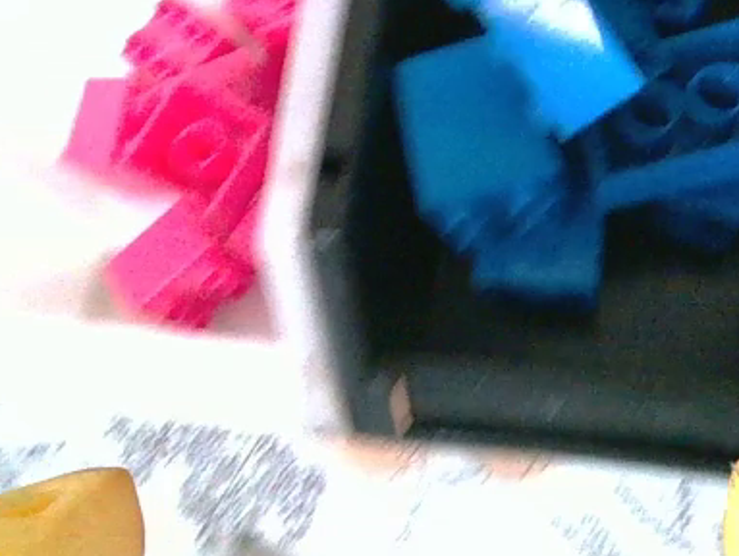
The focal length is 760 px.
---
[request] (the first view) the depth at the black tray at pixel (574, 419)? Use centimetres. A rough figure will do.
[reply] 17 centimetres
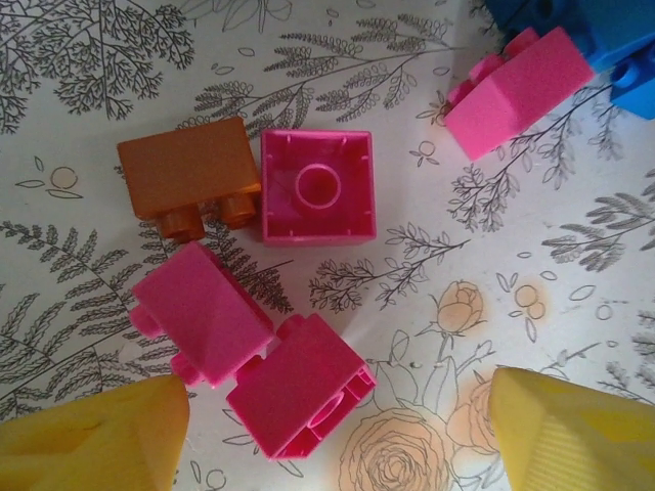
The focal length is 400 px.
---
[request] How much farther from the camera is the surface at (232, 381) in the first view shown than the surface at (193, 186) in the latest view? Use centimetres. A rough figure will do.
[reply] 10 centimetres
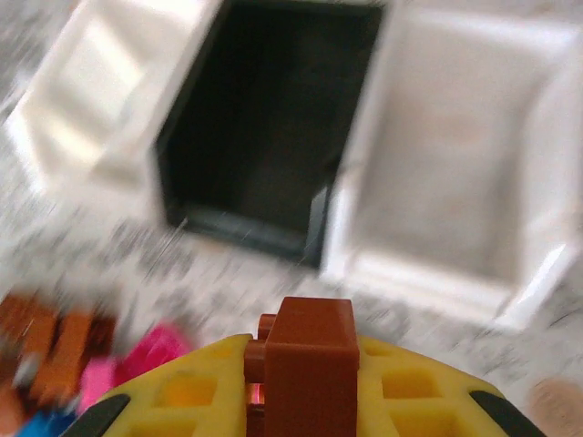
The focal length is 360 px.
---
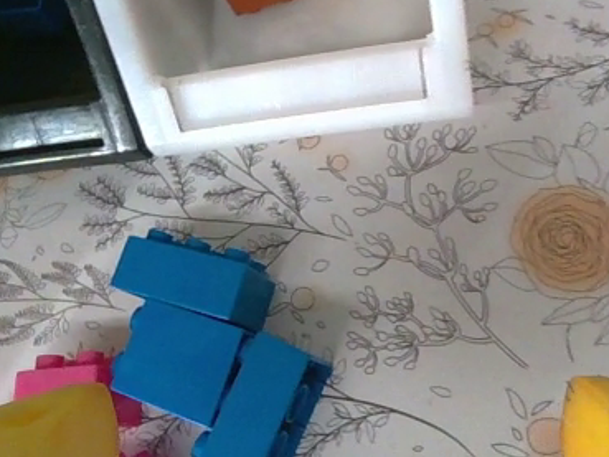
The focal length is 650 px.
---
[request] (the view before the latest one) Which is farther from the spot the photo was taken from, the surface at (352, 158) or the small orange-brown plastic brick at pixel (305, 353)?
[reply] the surface at (352, 158)
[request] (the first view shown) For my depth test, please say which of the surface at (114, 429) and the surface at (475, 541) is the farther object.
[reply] the surface at (114, 429)
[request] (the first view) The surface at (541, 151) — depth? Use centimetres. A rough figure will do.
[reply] 16 centimetres
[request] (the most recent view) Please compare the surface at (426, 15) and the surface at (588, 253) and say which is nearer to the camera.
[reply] the surface at (588, 253)
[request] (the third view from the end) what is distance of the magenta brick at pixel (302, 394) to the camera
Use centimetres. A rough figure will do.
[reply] 10 centimetres
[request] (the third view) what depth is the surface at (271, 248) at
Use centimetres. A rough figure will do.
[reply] 24 centimetres
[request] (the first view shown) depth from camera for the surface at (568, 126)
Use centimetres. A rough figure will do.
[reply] 15 centimetres
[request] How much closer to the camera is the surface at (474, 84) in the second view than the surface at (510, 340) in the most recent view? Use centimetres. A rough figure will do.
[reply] 9 centimetres
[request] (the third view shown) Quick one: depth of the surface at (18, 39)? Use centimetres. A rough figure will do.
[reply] 40 centimetres
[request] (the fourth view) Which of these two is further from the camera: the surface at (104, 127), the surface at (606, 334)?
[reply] the surface at (104, 127)
